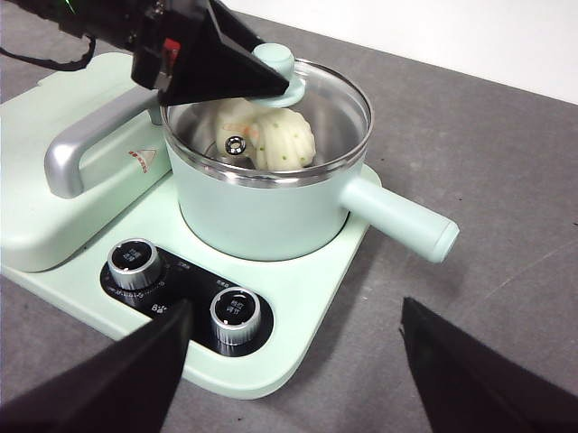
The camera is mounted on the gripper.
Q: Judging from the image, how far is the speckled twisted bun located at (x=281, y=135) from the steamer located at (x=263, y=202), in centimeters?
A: 6
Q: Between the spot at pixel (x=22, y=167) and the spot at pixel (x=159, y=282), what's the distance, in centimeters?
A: 15
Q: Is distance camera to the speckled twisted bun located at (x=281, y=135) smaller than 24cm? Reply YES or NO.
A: NO
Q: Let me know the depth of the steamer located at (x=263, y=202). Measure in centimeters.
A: 27
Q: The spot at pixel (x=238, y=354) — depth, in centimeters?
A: 26
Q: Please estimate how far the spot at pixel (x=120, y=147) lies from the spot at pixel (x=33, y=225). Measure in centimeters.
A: 9
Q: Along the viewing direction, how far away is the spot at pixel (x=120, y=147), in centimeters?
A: 34
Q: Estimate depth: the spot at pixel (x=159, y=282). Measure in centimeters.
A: 30
